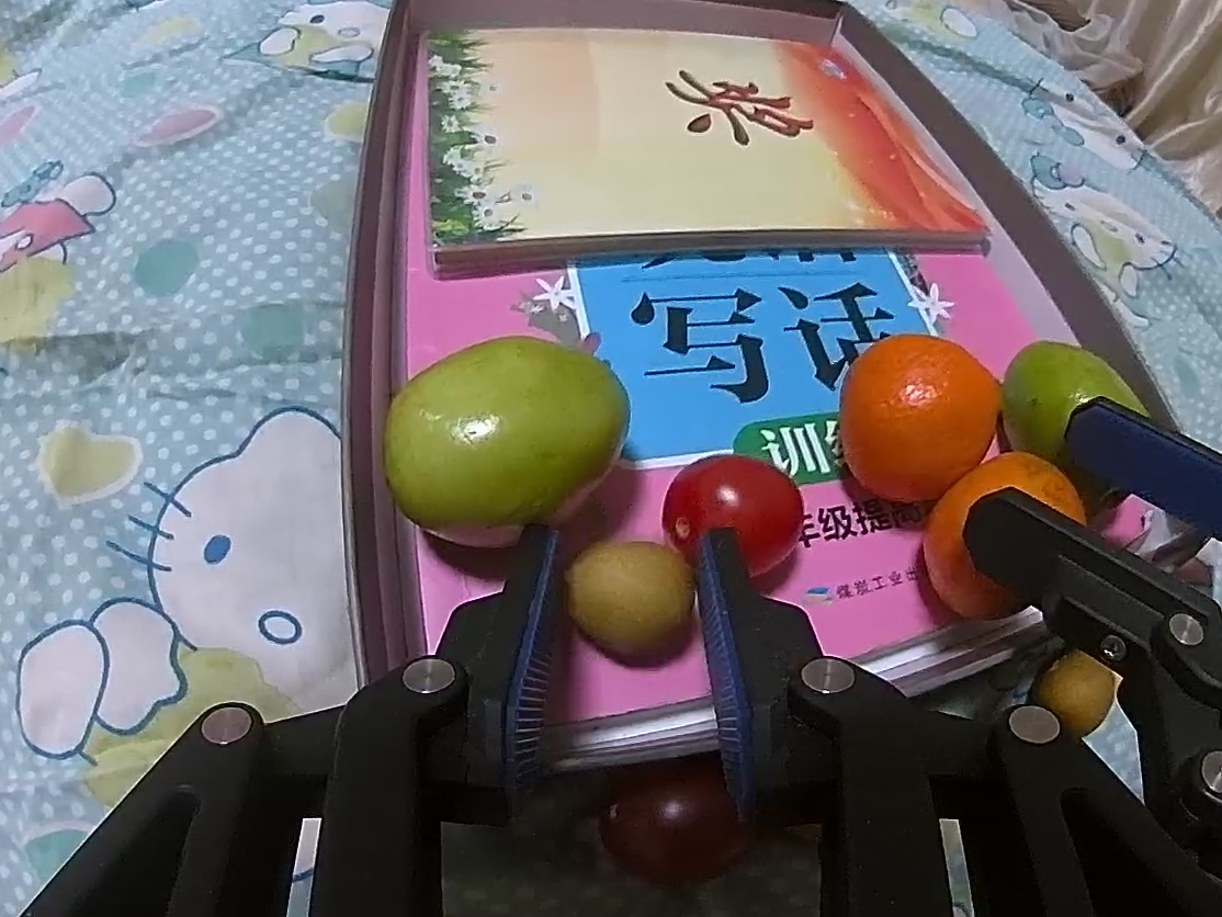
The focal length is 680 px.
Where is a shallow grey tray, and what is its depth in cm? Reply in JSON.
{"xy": [378, 238], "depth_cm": 16.7}
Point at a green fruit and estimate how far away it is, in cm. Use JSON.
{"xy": [505, 441], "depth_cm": 11.8}
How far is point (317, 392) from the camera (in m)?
0.157
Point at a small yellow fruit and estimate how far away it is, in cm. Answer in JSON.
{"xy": [629, 600], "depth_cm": 11.8}
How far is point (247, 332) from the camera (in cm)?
15.9
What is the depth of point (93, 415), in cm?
13.6
